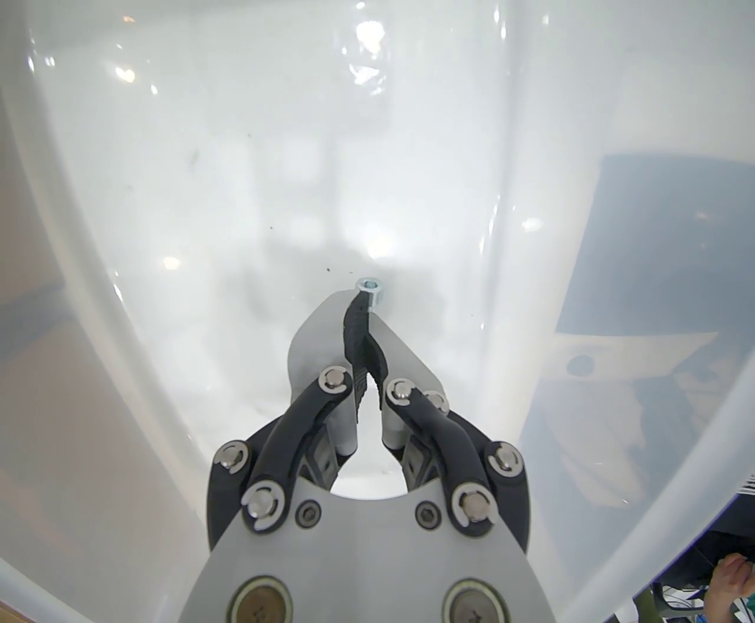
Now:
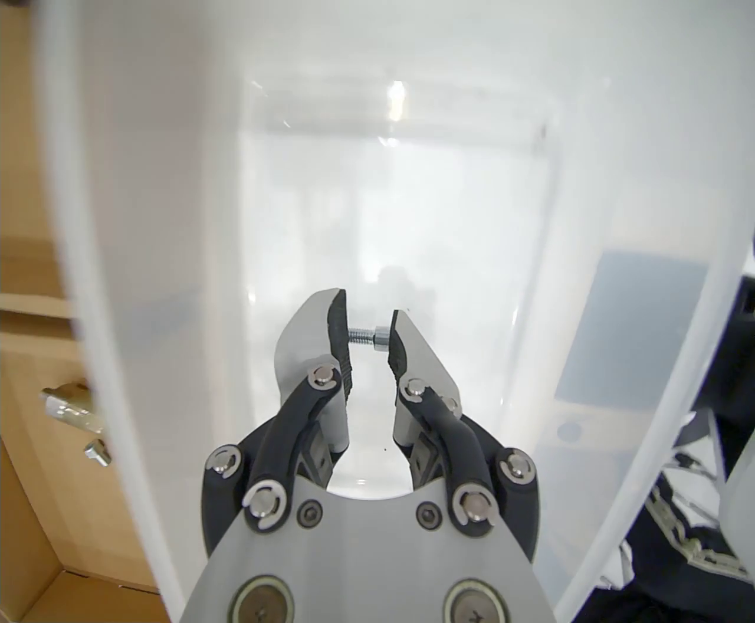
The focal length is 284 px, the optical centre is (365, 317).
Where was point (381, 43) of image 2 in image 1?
out of view
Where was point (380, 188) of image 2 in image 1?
[239, 89]
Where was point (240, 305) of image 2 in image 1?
[112, 299]
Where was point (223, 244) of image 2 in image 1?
[60, 222]
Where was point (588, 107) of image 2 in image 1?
out of view
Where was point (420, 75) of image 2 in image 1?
out of view
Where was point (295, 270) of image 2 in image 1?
[160, 240]
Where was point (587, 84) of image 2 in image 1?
out of view
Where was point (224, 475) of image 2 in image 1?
on the gripper
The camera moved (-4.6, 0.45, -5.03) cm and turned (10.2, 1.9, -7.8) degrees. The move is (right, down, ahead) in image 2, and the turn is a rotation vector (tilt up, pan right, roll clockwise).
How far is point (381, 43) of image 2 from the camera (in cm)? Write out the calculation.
Same point in image 1: out of view, so can't triangulate
Estimated depth ~ 13.5 cm
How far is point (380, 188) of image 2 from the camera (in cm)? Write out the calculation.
Same point in image 1: (239, 89)
Lens distortion: too large to triangulate
Estimated depth ~ 15.6 cm
